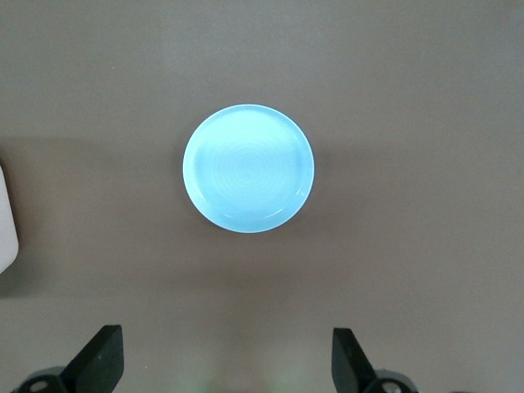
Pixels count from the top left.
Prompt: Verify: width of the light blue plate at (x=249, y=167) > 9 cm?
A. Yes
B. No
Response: A. Yes

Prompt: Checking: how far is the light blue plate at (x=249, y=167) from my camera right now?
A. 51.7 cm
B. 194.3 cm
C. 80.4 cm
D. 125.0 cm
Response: A. 51.7 cm

